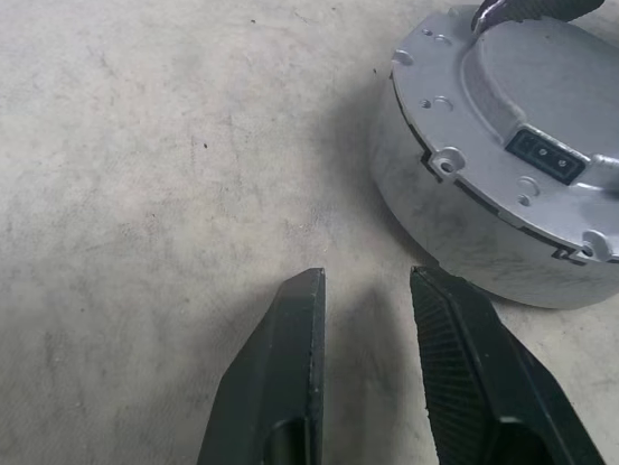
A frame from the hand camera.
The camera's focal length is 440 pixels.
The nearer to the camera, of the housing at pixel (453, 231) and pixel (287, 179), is the housing at pixel (453, 231).
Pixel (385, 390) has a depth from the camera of 9.3 cm.
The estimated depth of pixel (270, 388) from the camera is 6.1 cm.
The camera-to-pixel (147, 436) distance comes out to 8.2 cm.
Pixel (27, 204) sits 10.7 cm from the camera.
